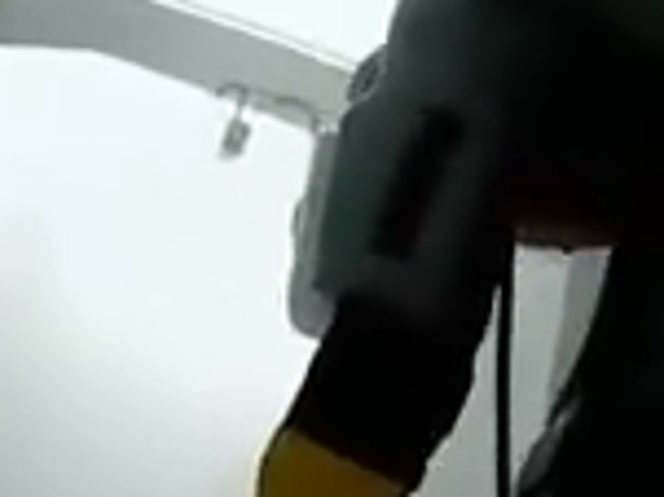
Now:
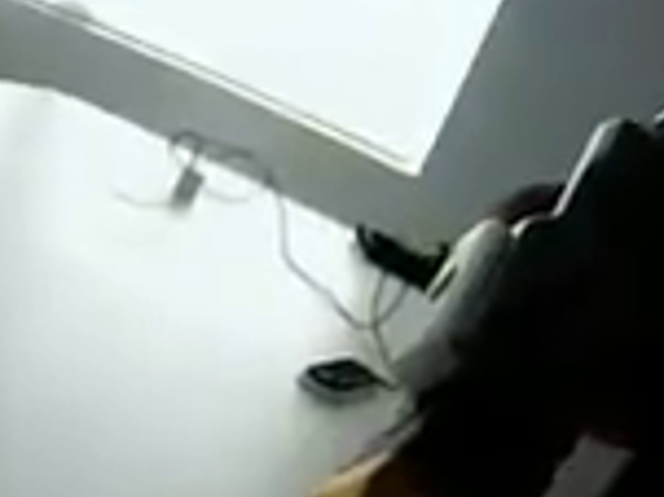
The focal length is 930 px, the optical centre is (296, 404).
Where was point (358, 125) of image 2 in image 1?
hidden
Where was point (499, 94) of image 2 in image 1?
hidden
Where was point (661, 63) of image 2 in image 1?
out of view
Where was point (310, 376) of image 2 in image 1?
hidden
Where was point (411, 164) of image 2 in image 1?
hidden
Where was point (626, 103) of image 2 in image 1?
out of view
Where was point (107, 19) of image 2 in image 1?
out of view
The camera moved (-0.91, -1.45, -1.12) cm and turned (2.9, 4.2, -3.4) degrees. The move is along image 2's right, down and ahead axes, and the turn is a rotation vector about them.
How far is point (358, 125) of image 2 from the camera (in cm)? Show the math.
Match in image 1: hidden, so can't triangulate
Depth by eye ≈ 240.5 cm
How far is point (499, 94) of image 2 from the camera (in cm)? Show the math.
Match in image 1: hidden, so can't triangulate
Depth by eye ≈ 218.6 cm
